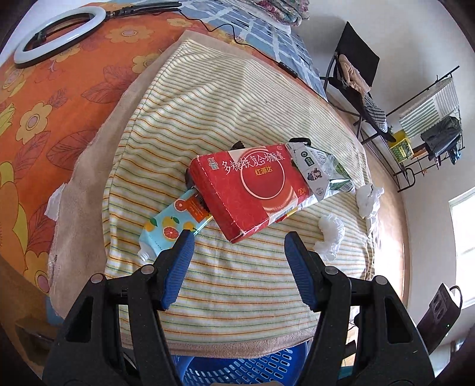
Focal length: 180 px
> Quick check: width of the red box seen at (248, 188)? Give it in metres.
Around 0.078 m across.
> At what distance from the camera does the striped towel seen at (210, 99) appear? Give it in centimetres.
Maybe 22.9 cm.
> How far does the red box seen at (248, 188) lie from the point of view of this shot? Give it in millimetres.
161 mm or so.
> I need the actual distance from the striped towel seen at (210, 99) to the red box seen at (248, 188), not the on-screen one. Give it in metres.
It's about 0.146 m.
